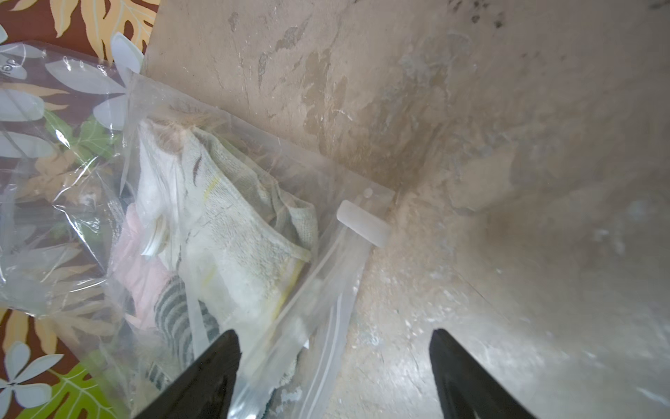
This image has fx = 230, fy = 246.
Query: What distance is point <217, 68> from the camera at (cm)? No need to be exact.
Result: ~27 cm
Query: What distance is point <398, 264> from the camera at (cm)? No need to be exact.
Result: ~15 cm
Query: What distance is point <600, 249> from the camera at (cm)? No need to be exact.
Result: ~10 cm
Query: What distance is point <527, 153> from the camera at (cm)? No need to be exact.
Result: ~11 cm
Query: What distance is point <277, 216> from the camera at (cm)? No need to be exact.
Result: ~18 cm
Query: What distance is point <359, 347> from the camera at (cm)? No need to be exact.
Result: ~18 cm
